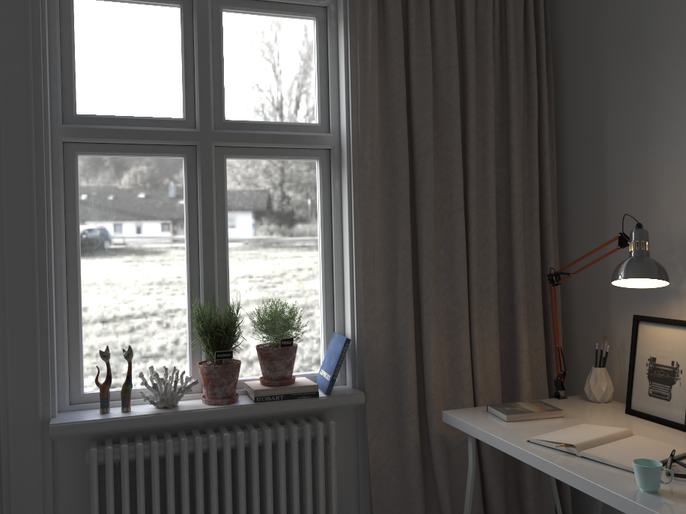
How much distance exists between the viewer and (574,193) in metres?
2.68

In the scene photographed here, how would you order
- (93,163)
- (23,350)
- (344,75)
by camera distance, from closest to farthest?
(23,350)
(93,163)
(344,75)

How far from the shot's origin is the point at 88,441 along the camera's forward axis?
2.23m

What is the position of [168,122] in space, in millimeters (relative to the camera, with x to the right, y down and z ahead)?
(-636, -490, 2400)

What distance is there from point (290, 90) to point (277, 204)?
0.45 metres

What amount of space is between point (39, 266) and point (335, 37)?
1.38m

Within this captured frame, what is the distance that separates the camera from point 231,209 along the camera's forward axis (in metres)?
2.51

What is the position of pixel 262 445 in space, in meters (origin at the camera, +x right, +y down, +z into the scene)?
(-0.28, 0.66, 2.34)

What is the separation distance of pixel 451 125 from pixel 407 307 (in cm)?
71

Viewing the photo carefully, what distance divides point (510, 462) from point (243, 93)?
5.86ft

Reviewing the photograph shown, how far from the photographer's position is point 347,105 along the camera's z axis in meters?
2.53

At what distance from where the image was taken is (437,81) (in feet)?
8.36

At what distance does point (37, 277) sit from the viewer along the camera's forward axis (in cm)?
215

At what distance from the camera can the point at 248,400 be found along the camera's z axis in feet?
7.80

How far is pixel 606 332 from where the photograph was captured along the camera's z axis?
2.53 meters

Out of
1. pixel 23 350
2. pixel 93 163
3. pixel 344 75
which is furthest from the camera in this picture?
pixel 344 75

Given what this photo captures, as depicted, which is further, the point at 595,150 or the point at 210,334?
the point at 595,150

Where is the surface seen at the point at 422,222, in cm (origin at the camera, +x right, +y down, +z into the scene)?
(30, -13, 247)

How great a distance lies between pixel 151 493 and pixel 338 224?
46.1 inches

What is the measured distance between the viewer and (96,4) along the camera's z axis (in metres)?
2.34

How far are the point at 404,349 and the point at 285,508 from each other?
2.29 feet

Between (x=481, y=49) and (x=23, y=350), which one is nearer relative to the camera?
(x=23, y=350)

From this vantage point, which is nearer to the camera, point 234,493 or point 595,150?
point 234,493
